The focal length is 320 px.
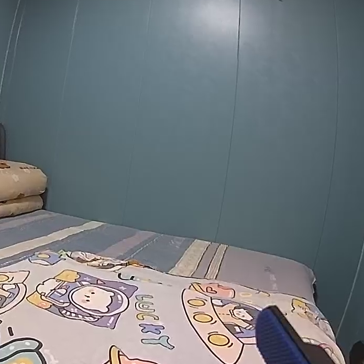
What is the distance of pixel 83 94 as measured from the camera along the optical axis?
2.087 metres

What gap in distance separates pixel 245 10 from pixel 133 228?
154.8 cm

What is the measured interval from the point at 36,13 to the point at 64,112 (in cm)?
99.9

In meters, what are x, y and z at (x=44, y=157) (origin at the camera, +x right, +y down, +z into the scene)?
(-0.981, -0.196, 2.179)

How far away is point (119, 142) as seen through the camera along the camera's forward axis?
2011mm

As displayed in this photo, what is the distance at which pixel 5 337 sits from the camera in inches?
20.03

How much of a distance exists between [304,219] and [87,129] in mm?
1469

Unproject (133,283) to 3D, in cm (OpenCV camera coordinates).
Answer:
(-13.9, 29.9, 90.5)

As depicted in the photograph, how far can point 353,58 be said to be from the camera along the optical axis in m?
1.613

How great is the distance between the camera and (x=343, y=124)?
1.641m

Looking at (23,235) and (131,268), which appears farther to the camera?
(23,235)

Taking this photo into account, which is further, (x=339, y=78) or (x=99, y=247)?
(x=339, y=78)

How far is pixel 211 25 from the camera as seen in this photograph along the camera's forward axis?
6.061 ft

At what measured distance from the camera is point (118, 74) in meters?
2.015

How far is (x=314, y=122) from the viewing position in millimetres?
1689

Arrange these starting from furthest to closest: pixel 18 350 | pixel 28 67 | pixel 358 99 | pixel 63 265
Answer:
1. pixel 28 67
2. pixel 358 99
3. pixel 63 265
4. pixel 18 350

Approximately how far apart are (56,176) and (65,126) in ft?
1.177
